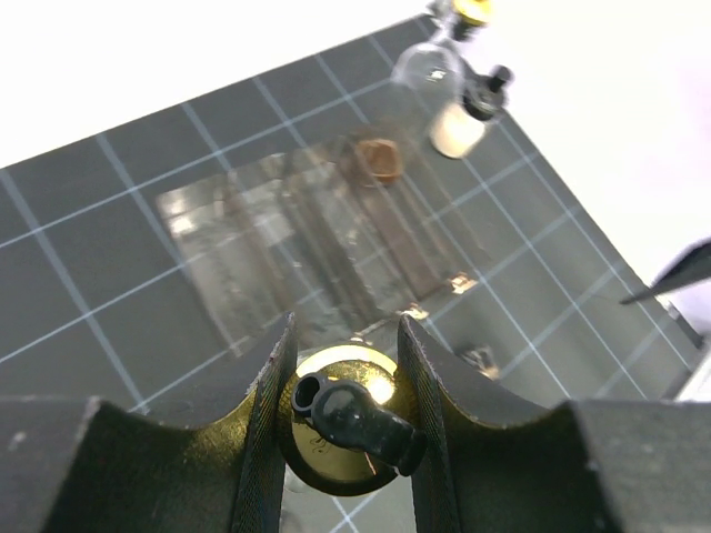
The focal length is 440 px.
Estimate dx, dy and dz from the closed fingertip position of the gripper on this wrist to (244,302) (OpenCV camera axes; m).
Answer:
(-0.122, 0.020, 0.343)

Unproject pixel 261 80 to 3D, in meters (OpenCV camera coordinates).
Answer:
(-0.131, -0.259, 0.597)

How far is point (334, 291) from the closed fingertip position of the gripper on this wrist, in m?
0.38

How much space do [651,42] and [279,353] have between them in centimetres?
69.5

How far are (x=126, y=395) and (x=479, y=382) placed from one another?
43.8 cm

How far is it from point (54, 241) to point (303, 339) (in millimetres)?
284

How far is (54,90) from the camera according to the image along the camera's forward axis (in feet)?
1.58

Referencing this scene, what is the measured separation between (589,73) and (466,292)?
0.39 meters

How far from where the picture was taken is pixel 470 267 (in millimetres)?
593

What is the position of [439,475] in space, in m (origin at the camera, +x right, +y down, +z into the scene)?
(0.015, 0.038, 0.079)

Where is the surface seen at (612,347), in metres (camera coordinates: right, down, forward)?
(0.366, 0.112, 0.618)

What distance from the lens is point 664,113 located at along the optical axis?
600 mm

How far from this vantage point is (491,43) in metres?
0.74

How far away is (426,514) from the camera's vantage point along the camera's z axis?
0.09m

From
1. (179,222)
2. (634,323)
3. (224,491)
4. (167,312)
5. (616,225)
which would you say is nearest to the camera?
(224,491)

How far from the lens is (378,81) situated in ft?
2.15

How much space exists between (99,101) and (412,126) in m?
0.37

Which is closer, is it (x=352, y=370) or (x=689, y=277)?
(x=352, y=370)

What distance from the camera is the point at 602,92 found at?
64.7 cm

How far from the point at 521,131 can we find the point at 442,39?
0.36m

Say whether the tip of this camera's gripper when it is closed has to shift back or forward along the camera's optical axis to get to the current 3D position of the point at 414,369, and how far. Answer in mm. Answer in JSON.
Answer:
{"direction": "back", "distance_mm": 43}

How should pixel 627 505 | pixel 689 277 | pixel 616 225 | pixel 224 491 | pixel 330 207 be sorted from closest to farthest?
pixel 627 505, pixel 224 491, pixel 689 277, pixel 330 207, pixel 616 225

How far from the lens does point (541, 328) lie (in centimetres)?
59.4

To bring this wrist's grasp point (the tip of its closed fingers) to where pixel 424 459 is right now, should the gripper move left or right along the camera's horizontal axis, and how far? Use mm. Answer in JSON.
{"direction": "right", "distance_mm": 18}

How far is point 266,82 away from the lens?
0.60 meters

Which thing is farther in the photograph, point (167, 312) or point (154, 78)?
point (154, 78)

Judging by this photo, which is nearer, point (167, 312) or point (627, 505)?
point (627, 505)
